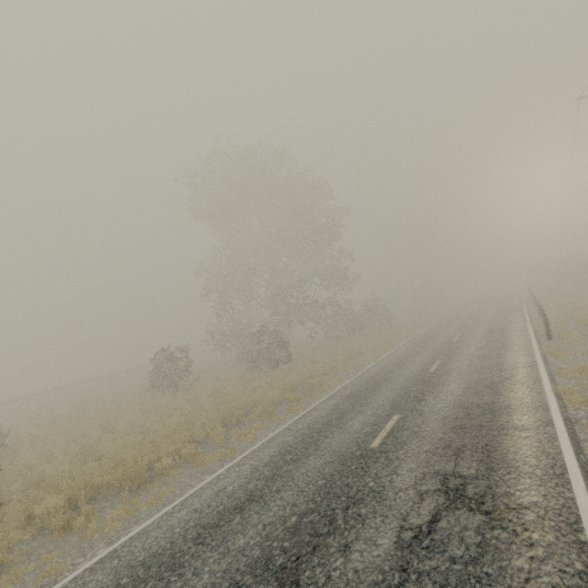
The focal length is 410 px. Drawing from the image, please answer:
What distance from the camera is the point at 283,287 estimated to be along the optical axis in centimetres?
3220

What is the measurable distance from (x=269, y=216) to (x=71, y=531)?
101 feet

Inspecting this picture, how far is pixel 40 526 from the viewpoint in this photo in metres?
8.56

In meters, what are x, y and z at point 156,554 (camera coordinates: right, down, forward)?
(-2.19, 4.18, 6.32)

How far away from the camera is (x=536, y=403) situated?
9788 mm

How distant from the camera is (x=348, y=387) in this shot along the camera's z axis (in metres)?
15.9

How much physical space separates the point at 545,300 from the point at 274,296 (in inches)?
935

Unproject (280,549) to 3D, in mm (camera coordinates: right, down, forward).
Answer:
(-199, 3671, 5650)

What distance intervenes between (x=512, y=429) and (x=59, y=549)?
943 centimetres

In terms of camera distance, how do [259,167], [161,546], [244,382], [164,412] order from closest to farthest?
[161,546], [164,412], [244,382], [259,167]

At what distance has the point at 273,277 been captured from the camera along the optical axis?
34.3 m

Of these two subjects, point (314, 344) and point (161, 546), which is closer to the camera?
point (161, 546)

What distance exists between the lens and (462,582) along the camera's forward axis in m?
4.36

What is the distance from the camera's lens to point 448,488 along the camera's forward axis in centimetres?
644

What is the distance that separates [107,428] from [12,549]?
10.6 m

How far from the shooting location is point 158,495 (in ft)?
30.7

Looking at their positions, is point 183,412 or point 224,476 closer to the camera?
point 224,476

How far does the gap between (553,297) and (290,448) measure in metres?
33.7

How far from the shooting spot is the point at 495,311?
108 ft

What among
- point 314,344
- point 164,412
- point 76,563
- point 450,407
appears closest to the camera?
point 76,563

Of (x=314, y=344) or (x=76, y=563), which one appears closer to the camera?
(x=76, y=563)
